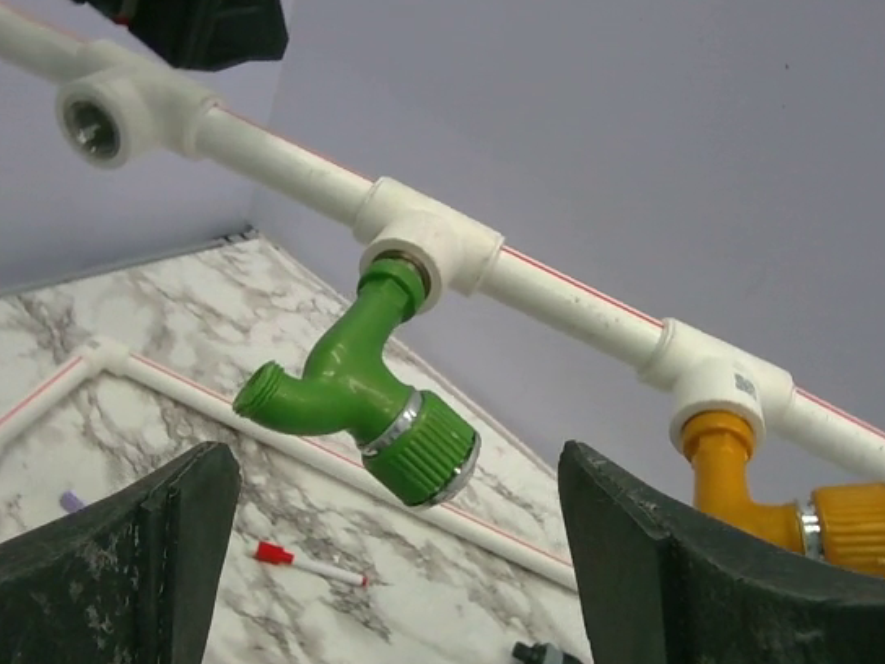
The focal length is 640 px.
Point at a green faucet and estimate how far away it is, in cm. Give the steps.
Position in the image: (420, 449)
Edge pixels: (323, 336), (462, 486)
Span in pixels = √((462 - 323)² + (486 - 336)²) = 205 px
Actual span ≈ 7.1 cm
Depth = focal length × actual span / span in pixels = 640 × 7.1 / 205 = 22.2 cm
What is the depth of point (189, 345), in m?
0.74
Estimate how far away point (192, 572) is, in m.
0.12
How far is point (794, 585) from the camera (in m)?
0.07
